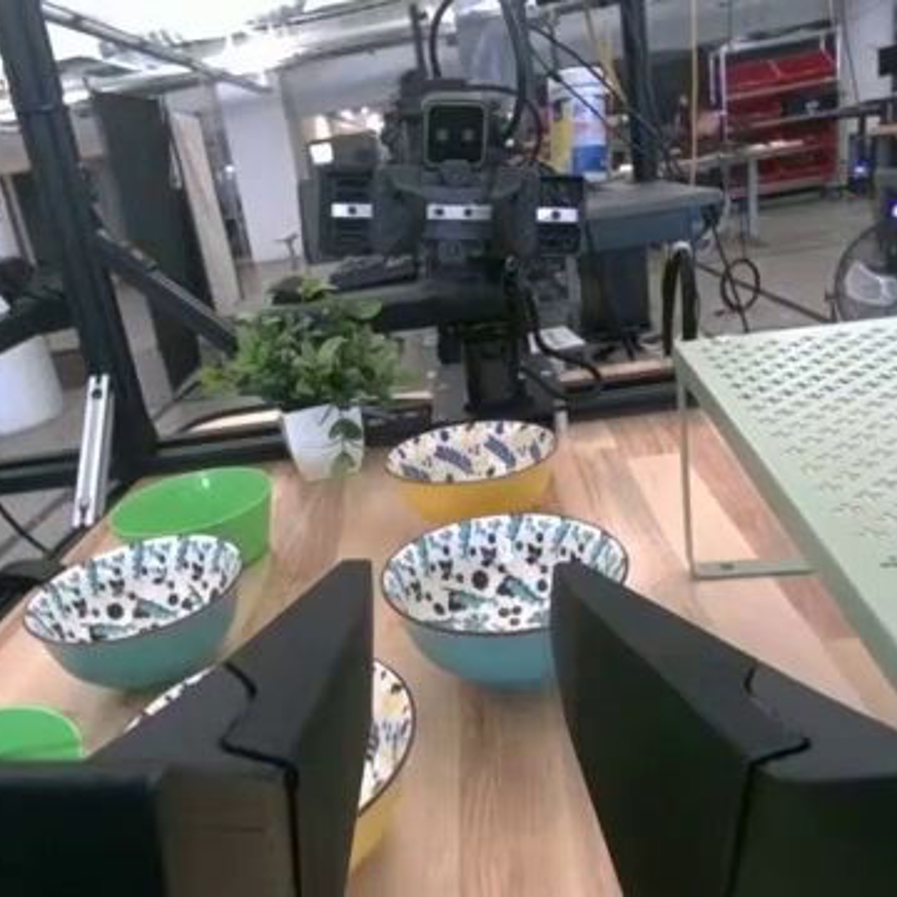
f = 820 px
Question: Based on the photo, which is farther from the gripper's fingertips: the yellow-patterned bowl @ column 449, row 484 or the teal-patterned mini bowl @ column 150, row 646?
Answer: yellow-patterned bowl

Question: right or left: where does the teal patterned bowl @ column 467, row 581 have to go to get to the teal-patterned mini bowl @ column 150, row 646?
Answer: left

